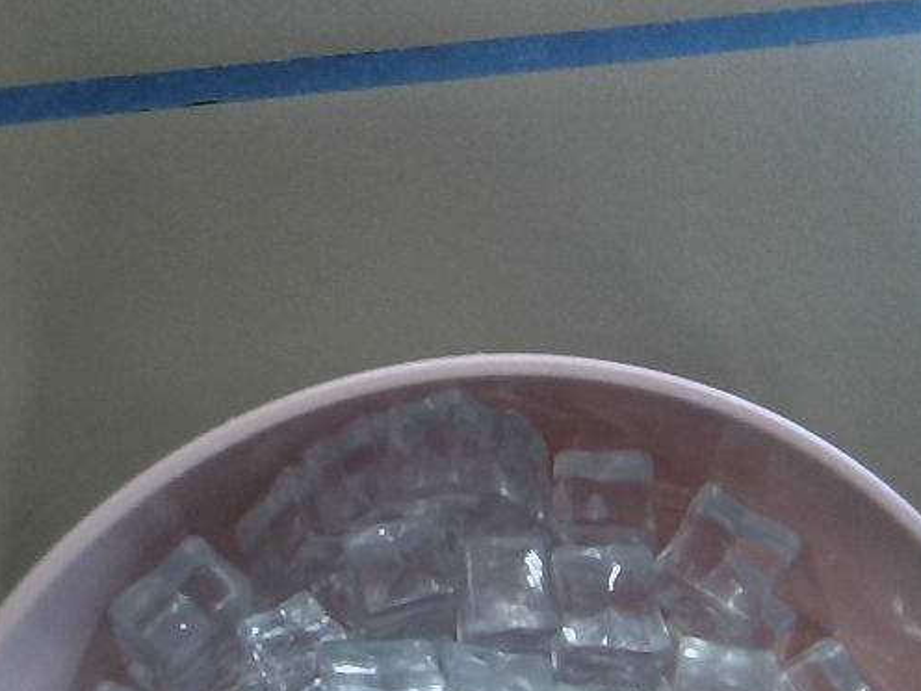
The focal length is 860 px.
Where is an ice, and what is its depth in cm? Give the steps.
Pixel: (602, 491)
Edge pixels: (552, 497), (652, 499)
Size in pixels = √((652 − 552)² + (499 − 497)²) = 100 px
Physical size ≈ 2.3 cm
Distance from the camera = focal length × physical size / size in pixels = 860 × 2.3 / 100 = 19.8 cm
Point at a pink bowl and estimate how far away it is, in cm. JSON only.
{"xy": [879, 584], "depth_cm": 16.6}
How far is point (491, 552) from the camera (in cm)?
18.3
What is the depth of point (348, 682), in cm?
17.4
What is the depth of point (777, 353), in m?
0.244
